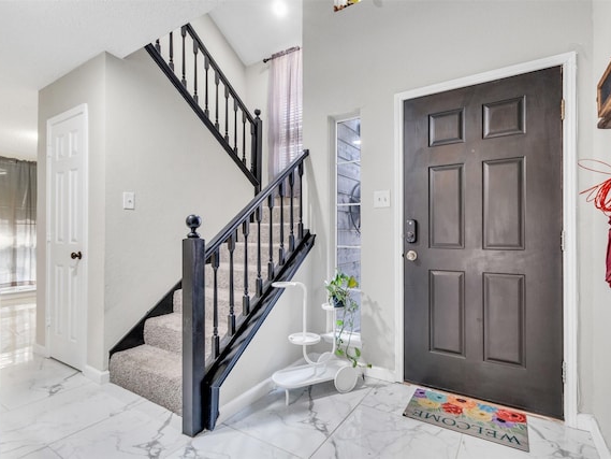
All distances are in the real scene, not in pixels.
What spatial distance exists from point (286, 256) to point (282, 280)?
0.64 feet

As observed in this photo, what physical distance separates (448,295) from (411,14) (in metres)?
1.88

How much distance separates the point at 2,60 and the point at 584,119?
12.7ft

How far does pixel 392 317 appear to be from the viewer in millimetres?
2298

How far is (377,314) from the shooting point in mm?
2358

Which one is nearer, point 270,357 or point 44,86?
point 270,357

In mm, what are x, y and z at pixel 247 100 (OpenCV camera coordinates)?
(-765, -1710, 4457)

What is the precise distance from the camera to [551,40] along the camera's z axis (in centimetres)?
181

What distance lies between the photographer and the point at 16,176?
227 inches

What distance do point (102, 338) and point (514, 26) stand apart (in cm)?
332

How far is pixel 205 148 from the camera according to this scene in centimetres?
316

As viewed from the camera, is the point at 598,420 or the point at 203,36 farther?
the point at 203,36

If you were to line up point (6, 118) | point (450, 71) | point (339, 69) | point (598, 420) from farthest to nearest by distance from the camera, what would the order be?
point (6, 118)
point (339, 69)
point (450, 71)
point (598, 420)

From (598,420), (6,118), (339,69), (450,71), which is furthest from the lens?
(6,118)

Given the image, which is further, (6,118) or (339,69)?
(6,118)

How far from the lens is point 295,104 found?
3913 mm

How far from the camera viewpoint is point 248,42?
4.19 meters

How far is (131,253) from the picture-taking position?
2.56 meters

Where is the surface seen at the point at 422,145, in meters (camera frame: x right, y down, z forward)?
(0.78, -0.55, 2.19)

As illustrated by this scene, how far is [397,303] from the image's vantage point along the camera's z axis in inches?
89.5

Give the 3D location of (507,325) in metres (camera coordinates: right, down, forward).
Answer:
(1.17, 0.55, 1.92)

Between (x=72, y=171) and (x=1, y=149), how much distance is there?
390 cm

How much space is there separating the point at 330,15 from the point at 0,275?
636 centimetres
